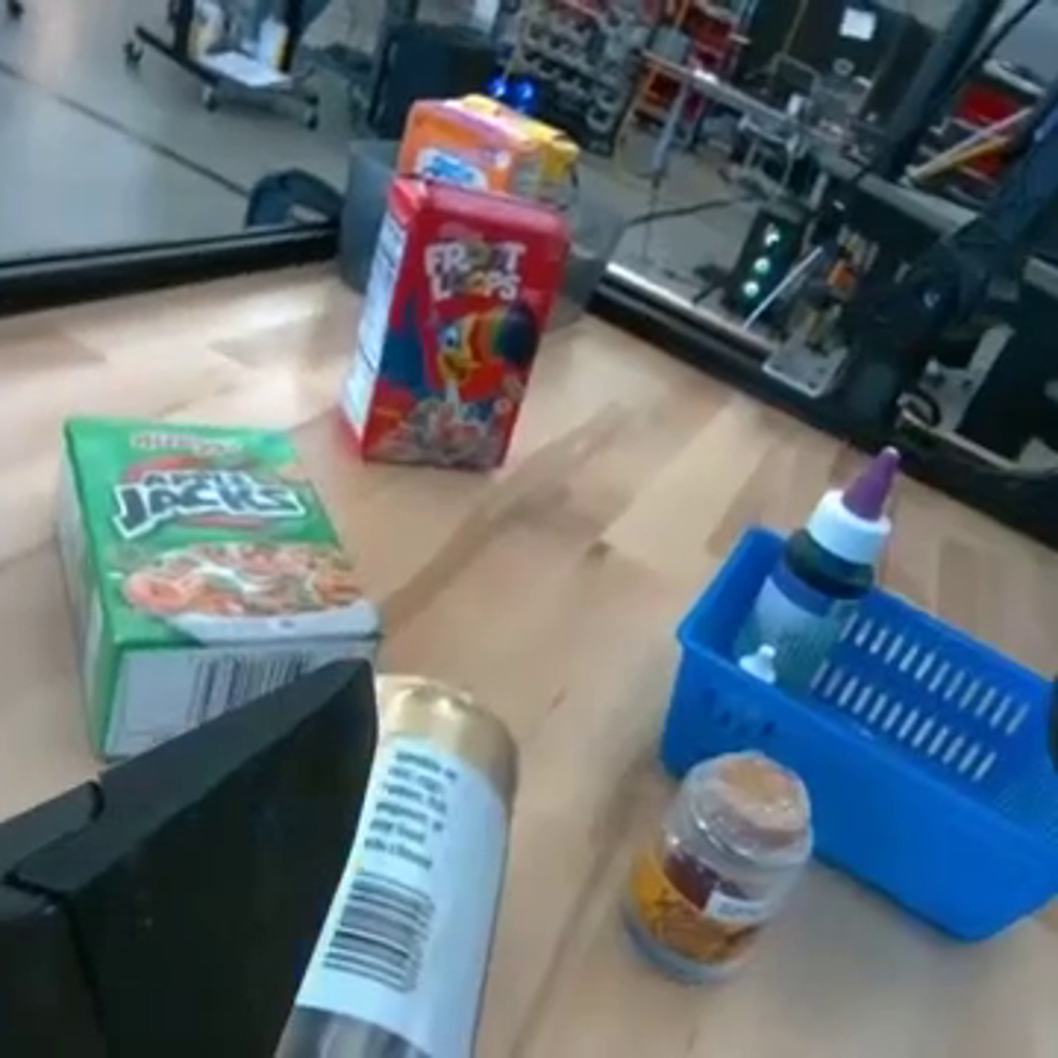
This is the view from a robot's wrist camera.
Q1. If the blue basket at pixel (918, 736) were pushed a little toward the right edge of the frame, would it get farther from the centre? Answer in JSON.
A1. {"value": "yes"}

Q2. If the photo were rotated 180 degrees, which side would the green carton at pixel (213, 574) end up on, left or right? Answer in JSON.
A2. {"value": "right"}

